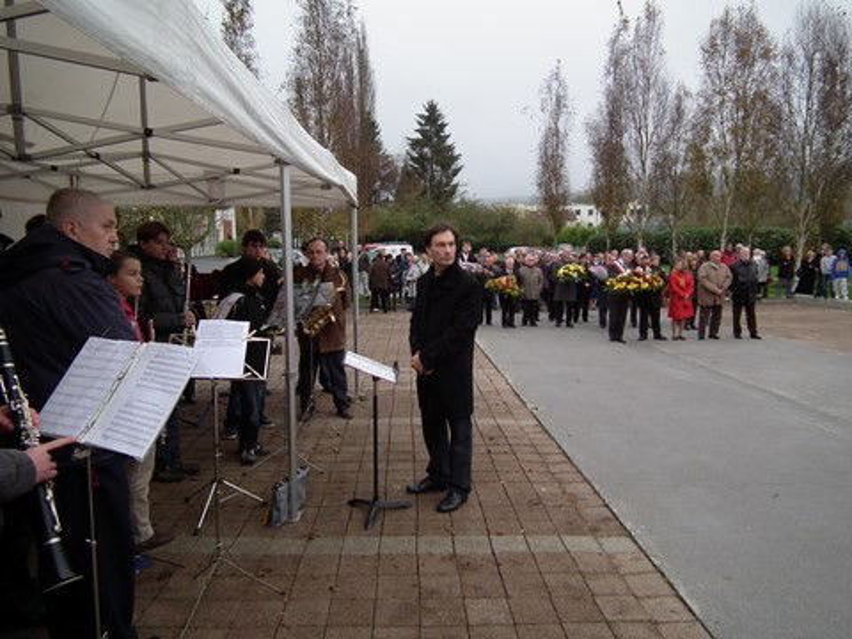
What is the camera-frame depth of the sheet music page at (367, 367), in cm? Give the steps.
Edges: (344, 358), (397, 377)
Actual size across the line of sight ~ 39.8 cm
Size in pixels = sqrt((397 - 344)**2 + (377 - 358)**2) = 56 px
Focal length ~ 630 px
Depth = focal length * actual size / size in pixels = 630 * 39.8 / 56 = 447.8 cm
